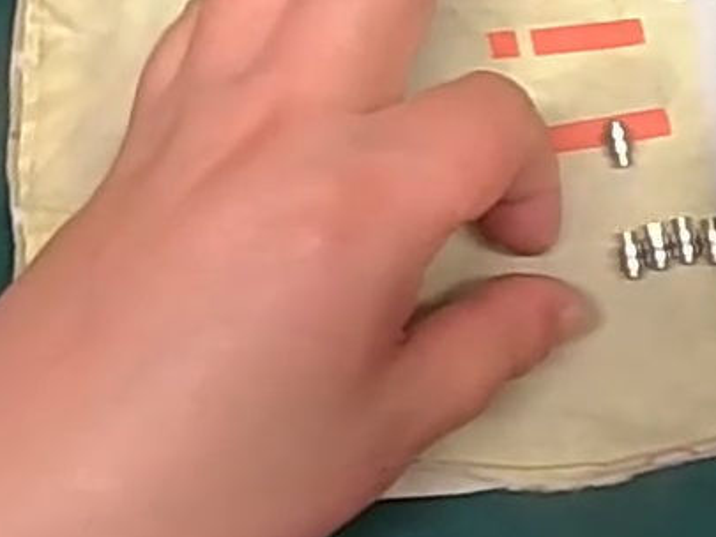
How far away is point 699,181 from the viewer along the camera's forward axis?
0.764ft

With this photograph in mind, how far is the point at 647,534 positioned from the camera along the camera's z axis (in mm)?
238

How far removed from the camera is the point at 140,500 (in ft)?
0.596

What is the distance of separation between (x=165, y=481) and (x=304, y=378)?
0.024m

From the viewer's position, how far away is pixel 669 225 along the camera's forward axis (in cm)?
23.1

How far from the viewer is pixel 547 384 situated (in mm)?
242

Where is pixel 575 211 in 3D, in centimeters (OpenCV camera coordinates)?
(4.7, -1.2, 23.9)

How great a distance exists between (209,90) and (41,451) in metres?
0.063

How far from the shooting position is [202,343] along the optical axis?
0.180 m

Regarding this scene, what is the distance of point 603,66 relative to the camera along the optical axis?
0.778 feet

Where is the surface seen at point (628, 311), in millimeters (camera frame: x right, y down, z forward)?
(58, 10, 238)

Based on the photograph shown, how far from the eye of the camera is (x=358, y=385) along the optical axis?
191 mm

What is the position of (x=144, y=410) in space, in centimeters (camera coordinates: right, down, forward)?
(-2.9, 2.0, 18.1)

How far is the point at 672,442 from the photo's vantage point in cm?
23.4

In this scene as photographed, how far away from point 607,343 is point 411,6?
86 mm
